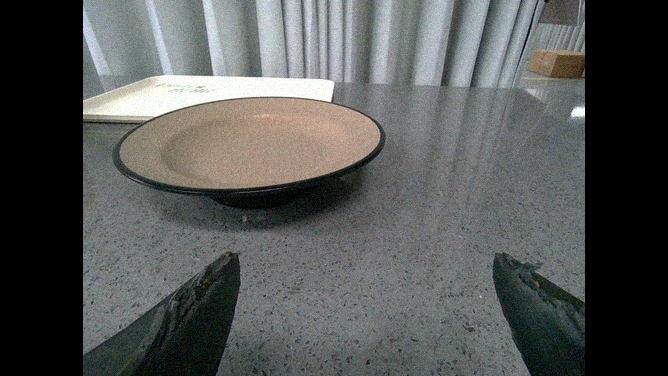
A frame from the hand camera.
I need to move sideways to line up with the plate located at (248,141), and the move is 0.097 m left.
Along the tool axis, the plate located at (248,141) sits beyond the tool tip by 0.229 m.
